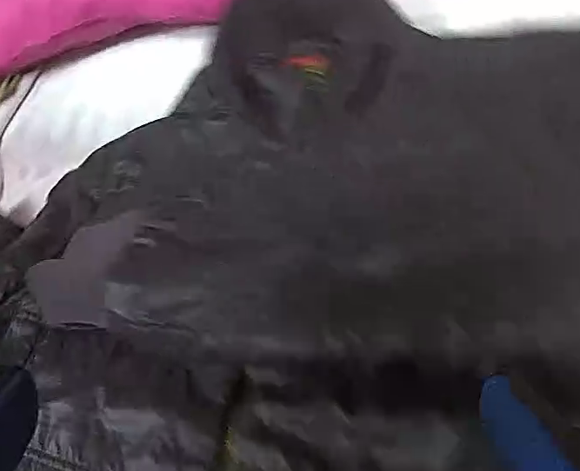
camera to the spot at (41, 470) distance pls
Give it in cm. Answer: 25.7
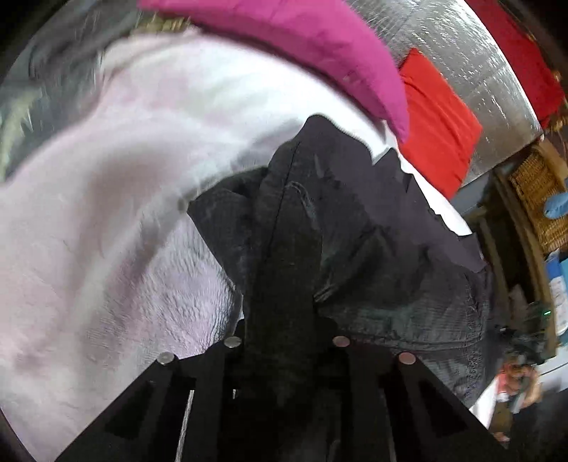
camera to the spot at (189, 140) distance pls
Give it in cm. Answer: 20.0
